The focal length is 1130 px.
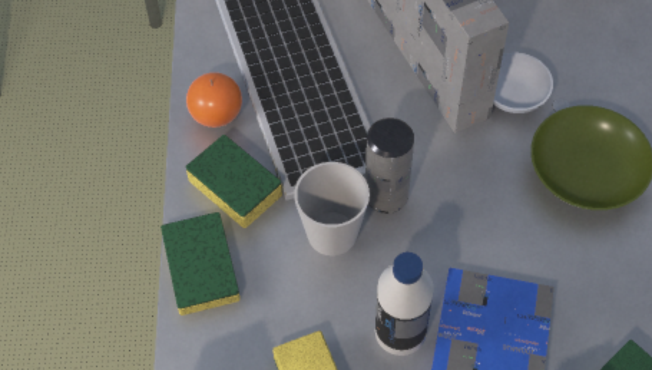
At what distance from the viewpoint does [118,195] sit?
2.300m

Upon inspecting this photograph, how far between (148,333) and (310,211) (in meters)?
0.915

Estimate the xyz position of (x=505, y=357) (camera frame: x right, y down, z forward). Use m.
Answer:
(0.196, 0.188, 1.237)

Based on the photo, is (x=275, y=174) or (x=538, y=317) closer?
(x=538, y=317)

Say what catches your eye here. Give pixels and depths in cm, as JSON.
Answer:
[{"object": "sponge", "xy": [234, 181], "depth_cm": 134.0}, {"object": "bowl", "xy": [522, 83], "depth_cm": 144.4}, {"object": "cup", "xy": [331, 205], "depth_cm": 134.1}]

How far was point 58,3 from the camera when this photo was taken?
100.67 inches

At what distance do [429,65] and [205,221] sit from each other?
1.109 ft

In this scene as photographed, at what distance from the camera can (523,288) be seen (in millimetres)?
1278

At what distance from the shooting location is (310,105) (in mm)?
1414

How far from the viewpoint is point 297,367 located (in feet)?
4.014

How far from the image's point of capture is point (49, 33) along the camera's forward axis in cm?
251.3

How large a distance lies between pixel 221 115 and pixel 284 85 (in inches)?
4.03

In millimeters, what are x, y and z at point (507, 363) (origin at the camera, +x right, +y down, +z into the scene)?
(198, 194, 1234)

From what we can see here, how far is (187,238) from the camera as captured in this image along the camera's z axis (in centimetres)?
131.2

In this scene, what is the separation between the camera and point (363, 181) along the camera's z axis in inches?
49.97

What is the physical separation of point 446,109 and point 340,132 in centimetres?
13.6
